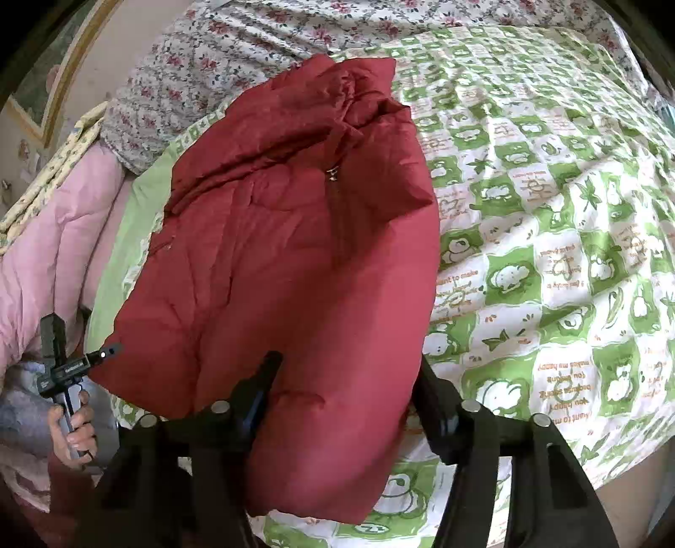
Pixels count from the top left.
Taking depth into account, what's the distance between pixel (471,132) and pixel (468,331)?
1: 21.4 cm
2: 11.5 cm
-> 1
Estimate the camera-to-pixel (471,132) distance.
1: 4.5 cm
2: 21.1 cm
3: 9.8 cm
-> 2
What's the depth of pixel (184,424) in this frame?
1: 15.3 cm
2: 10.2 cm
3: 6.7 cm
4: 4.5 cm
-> 3
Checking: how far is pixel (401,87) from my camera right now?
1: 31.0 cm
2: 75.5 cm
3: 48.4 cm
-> 1
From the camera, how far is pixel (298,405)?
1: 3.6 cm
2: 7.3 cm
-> 2
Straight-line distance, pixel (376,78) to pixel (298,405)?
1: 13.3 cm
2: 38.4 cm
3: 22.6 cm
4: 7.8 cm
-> 2
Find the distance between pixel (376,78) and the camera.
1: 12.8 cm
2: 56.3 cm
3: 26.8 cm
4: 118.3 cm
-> 3
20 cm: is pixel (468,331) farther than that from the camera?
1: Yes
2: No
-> 2
